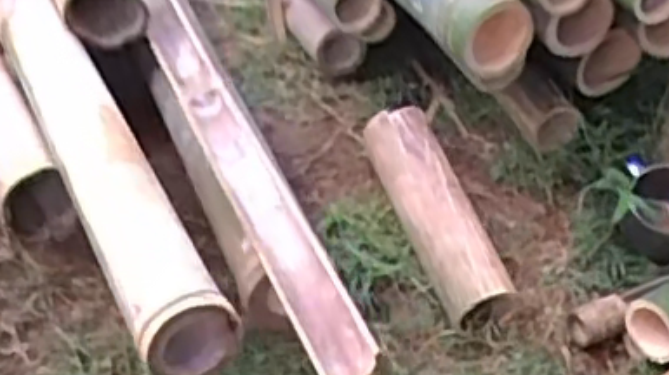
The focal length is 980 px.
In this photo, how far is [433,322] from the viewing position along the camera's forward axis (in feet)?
2.917

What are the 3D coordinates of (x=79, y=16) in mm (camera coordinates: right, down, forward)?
(-232, -157, 935)

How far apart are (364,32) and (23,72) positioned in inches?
12.63

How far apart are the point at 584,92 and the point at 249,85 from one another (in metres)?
0.371

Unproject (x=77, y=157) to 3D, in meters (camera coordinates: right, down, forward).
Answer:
(-0.199, -0.023, 0.792)

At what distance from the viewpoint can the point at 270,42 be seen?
115.7 cm

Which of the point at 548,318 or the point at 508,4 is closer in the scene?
the point at 508,4

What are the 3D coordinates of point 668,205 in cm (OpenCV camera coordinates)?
(33.9, 1.8, 96.8)

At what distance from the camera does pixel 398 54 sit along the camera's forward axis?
1.083 meters

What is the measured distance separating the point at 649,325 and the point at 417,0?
34.9 centimetres

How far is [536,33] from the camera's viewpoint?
2.798 feet

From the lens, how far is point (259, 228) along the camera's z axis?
0.752 m

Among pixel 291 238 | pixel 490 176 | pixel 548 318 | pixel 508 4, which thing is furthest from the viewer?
pixel 490 176

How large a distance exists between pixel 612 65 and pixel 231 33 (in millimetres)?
455

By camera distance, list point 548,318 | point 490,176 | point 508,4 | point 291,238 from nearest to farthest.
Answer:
point 291,238 → point 508,4 → point 548,318 → point 490,176

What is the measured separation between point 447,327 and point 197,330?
1.109ft

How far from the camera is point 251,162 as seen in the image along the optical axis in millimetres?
816

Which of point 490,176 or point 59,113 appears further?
point 490,176

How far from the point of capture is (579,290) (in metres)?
0.910

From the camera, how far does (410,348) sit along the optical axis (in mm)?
881

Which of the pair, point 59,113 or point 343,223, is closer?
point 59,113

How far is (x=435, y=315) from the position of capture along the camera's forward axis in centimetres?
89.0

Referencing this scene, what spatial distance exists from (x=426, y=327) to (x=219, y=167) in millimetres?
237
